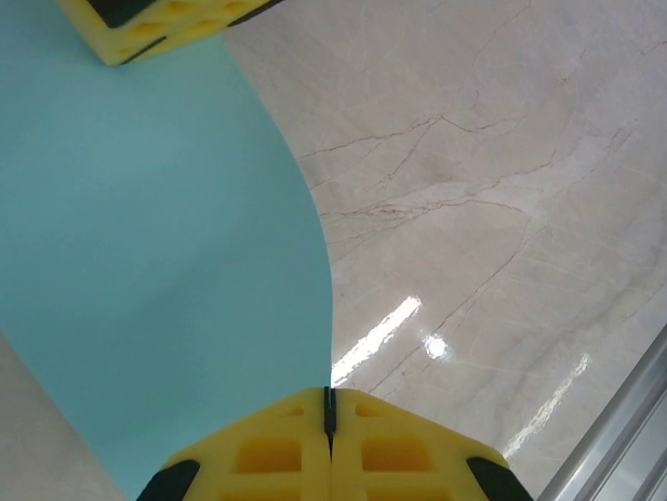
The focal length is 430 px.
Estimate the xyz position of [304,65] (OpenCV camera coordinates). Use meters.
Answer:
(-0.011, -0.069, 0.159)

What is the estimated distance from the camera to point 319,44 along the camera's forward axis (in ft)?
0.53

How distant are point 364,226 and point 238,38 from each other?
82mm

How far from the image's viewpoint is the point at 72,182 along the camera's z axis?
130mm

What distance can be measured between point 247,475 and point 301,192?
0.363ft

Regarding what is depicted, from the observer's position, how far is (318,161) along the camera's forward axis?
15.9 cm

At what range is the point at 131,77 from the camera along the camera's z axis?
0.14m

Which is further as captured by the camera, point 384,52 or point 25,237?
point 384,52

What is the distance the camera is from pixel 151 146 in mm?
139

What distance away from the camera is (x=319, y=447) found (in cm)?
6.5

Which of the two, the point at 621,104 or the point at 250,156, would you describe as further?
the point at 621,104

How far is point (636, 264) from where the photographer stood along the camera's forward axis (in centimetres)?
22.2

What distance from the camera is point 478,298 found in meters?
0.18

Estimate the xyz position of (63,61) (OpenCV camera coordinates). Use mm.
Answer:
(-84, -59, 130)

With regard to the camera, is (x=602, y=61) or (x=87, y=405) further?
(x=602, y=61)

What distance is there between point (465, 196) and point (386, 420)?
13.0cm

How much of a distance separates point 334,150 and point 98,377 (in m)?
0.11
